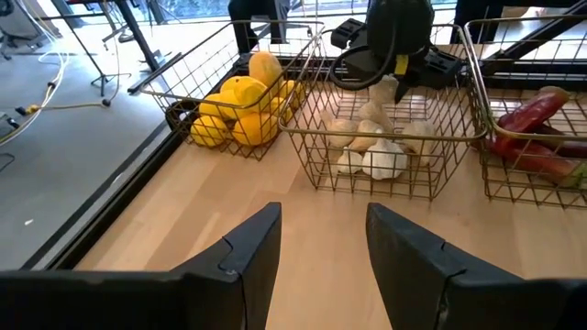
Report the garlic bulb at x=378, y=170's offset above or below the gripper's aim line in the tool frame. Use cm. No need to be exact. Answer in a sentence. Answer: The up/down offset of the garlic bulb at x=378, y=170 from the tool axis, in the end effector's frame, is 8 centimeters down.
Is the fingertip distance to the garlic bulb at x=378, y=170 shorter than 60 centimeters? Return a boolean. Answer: true
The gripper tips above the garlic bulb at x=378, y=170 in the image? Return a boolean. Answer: False.
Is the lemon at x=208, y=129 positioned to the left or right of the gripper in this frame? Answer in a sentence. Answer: For alignment with the lemon at x=208, y=129, the direction of travel is left.
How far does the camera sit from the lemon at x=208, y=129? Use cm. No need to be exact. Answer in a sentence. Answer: From the lens, the lemon at x=208, y=129 is about 50 centimeters away.
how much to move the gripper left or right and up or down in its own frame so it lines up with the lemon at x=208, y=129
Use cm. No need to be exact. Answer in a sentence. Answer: In the gripper frame, pointing the fingers straight at the lemon at x=208, y=129 calls for a shift of 16 centimeters left and 5 centimeters down.
